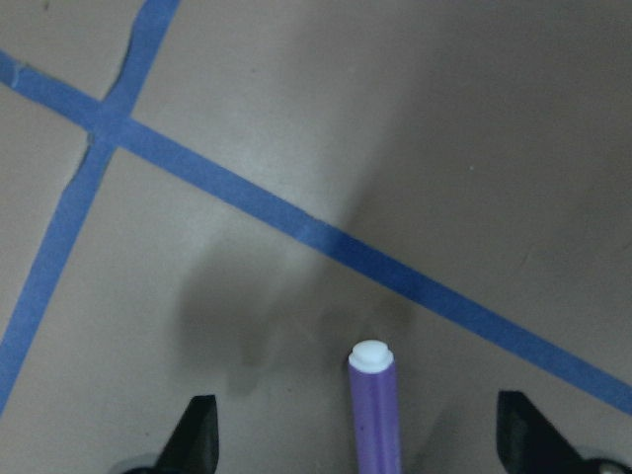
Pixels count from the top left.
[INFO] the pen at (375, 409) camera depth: 15.6 centimeters
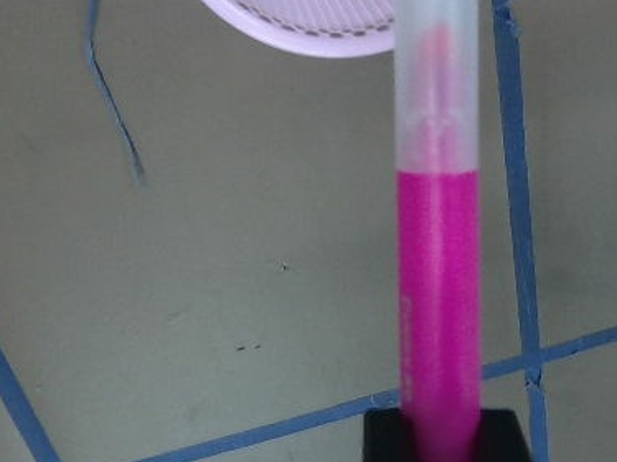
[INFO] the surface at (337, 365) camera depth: 37.6 centimeters
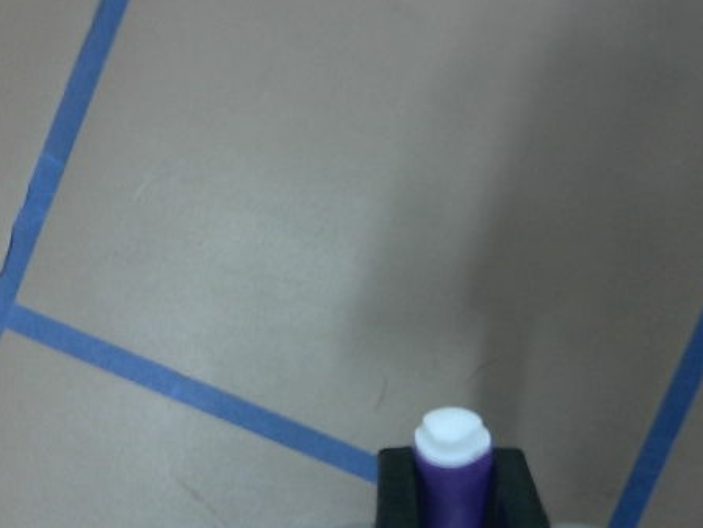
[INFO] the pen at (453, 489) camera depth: 14.1 centimeters
